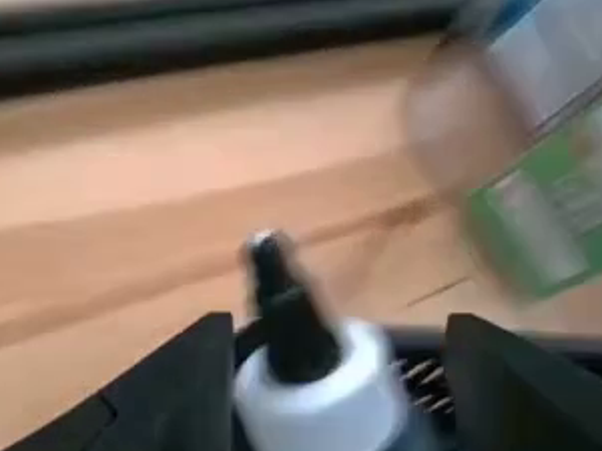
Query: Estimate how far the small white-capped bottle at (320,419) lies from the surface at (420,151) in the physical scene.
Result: 5.5 in
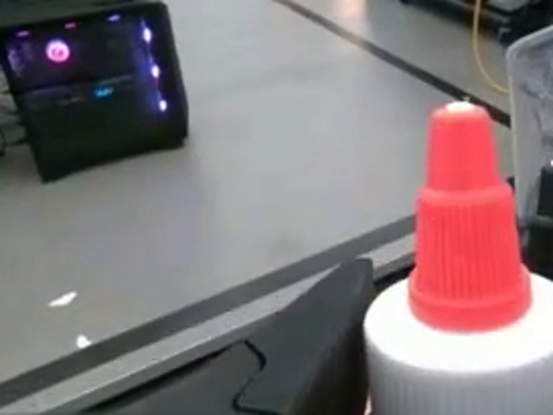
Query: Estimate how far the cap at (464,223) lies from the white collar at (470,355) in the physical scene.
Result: 0.6 in
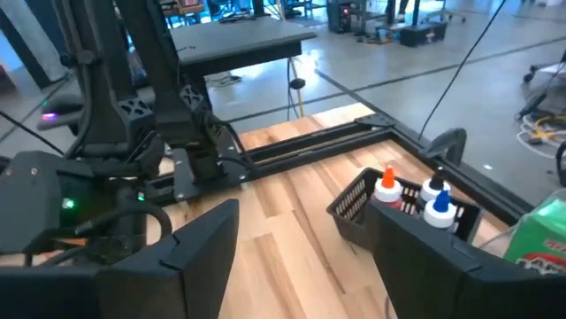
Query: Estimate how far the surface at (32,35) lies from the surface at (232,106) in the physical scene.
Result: 122.7 in
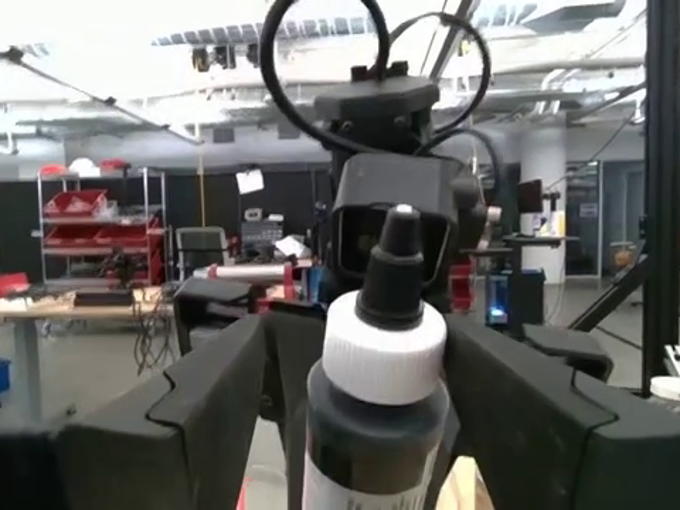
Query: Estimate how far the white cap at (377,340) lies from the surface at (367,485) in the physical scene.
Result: 1.4 in
